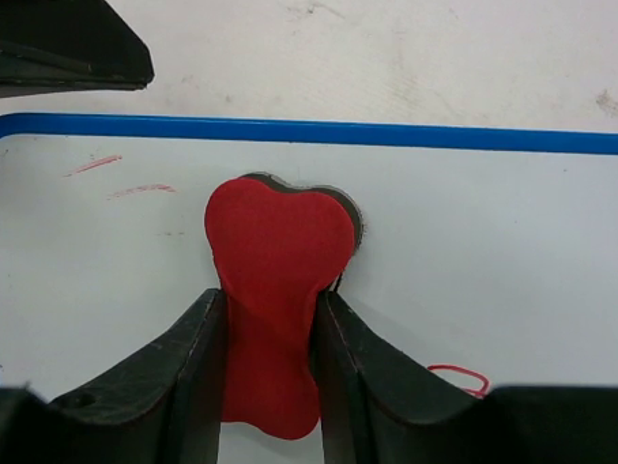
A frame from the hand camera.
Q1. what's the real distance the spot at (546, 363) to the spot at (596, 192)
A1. Somewhere around 52 mm.

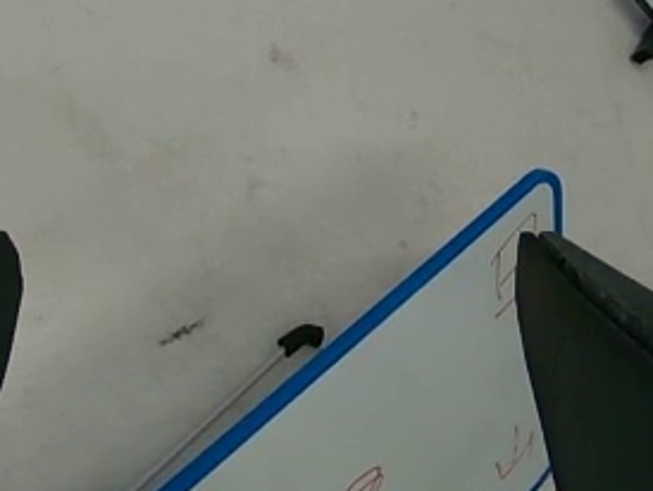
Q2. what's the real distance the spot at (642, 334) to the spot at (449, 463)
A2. Somewhere around 352 mm.

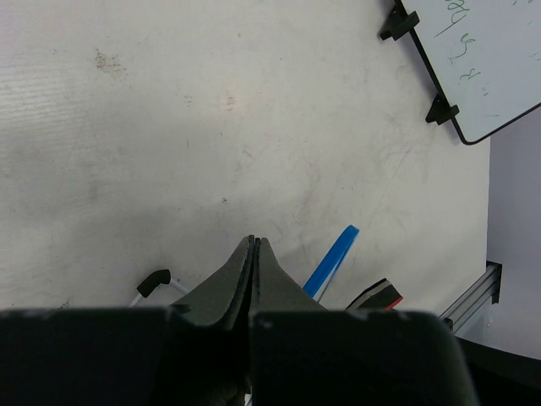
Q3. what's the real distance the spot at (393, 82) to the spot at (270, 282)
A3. Somewhere around 384 mm.

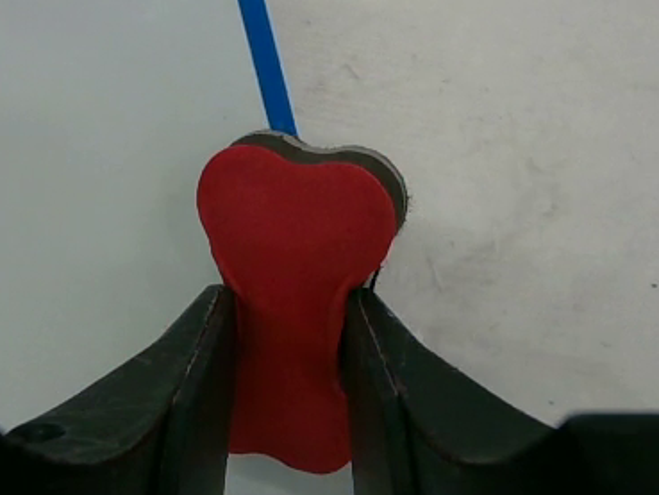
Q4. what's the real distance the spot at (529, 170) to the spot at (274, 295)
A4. Somewhere around 154 mm.

